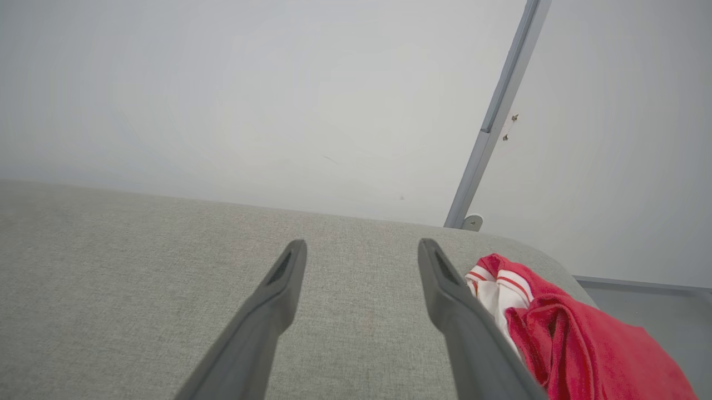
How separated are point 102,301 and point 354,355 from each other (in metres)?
0.214

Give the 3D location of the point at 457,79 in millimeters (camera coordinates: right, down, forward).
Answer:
(158, -189, 428)

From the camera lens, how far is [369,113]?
45.9 cm

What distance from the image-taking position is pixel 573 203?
56.7 centimetres

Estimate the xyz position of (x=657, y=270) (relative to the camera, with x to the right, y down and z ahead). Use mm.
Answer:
(774, 178, 680)

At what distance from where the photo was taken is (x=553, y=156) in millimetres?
509

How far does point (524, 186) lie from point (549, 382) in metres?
0.448

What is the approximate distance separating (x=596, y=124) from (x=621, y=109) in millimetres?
43

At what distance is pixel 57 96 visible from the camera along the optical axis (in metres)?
0.443

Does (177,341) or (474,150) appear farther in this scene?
(474,150)

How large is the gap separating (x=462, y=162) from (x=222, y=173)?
1.474ft

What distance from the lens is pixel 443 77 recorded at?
42.7 centimetres

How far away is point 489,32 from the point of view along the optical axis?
0.392m

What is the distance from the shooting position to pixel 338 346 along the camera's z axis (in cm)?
22.3

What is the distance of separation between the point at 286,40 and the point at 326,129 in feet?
0.470

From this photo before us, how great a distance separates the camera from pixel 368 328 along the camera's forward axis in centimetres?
24.0

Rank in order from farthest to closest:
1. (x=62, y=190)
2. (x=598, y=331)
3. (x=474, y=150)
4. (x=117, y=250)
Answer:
(x=474, y=150) > (x=62, y=190) > (x=117, y=250) > (x=598, y=331)

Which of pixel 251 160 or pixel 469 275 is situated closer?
pixel 469 275

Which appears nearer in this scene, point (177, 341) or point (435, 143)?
point (177, 341)

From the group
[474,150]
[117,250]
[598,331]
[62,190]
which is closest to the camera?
[598,331]

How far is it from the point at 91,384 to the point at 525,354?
1.004 ft

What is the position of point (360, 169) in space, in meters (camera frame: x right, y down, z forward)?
(0.009, -0.058, 0.517)

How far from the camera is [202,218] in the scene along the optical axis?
13.37 inches
